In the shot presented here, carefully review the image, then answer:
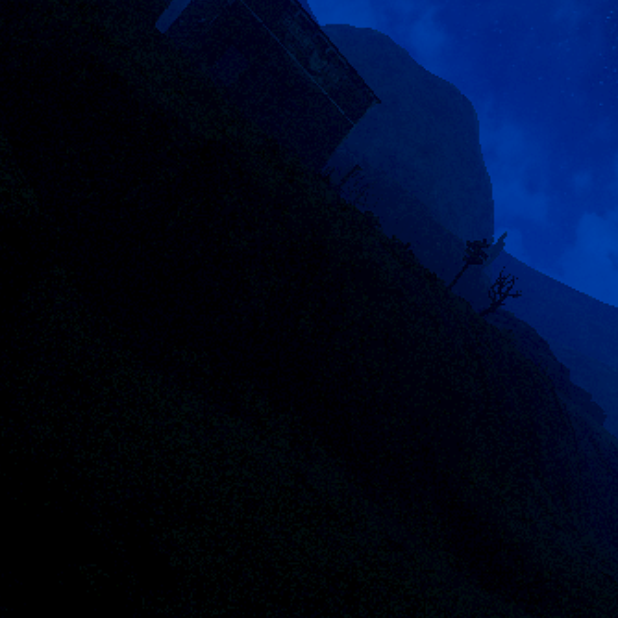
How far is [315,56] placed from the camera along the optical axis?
105 feet

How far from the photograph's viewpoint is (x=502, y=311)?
45.6 m

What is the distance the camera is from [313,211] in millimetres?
18001

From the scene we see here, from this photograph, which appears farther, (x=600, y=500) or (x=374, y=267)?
(x=600, y=500)

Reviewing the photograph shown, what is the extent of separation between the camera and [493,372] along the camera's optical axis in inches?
897

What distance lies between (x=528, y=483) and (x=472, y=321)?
697 cm

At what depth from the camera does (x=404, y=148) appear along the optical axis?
63.9 metres

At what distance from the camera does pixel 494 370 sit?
22968mm

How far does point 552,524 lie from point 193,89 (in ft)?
57.0

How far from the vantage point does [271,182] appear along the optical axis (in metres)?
16.8

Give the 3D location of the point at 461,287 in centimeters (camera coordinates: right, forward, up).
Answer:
(1320, 5054, 204)

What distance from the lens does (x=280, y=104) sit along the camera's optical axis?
105 ft

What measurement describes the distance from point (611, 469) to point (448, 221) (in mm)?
35571

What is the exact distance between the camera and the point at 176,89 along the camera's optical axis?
57.2 ft

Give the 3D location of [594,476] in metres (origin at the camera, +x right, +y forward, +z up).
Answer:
(15.73, 32.76, -9.04)

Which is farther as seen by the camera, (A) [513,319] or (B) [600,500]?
(A) [513,319]

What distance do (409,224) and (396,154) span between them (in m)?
16.4

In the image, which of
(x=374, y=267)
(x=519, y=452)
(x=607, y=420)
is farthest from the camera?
(x=607, y=420)

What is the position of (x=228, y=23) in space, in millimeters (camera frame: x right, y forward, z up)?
(-4083, 29192, 14644)

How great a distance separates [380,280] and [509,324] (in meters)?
27.9

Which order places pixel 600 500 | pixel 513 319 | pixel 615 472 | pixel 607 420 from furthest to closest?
1. pixel 607 420
2. pixel 513 319
3. pixel 615 472
4. pixel 600 500

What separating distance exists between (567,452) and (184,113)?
2063 cm
